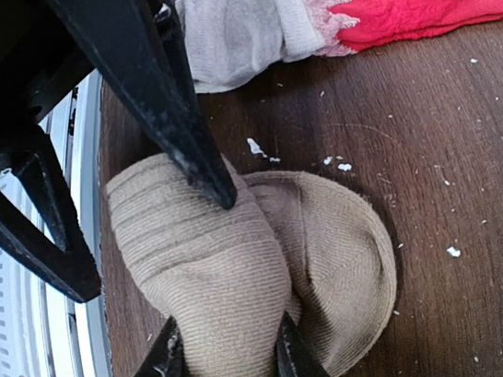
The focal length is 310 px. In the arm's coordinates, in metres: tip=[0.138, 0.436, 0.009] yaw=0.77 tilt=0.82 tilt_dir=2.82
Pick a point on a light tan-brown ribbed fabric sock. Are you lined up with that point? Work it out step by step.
Light tan-brown ribbed fabric sock: pixel (210, 265)
Spot straight below the gripper: (230, 326)
Gap right in the picture ≈ 0.005 m, after correcting for the viewing angle (in raw pixels, the point is left of the landing spot)
Gap up in the picture ≈ 0.021 m
Picture right, in the arm's axes = (cos(yaw), sin(yaw)) = (cos(0.77), sin(0.77)) = (0.718, 0.696)
Picture up, in the arm's axes = (-sin(yaw), cos(yaw)) = (-0.696, 0.718)
Move = gap right · picture right + gap up · picture up = 0.005 · (0.718, 0.696) + 0.021 · (-0.696, 0.718) = (-0.011, 0.019) m
Goal = tip + move = (0.138, 0.436) + (-0.011, 0.019) = (0.127, 0.455) m
Length of the move = √((-0.011)² + 0.019²) = 0.022 m
Lined up (within 0.02 m)? 0.022 ≥ 0.02, so no
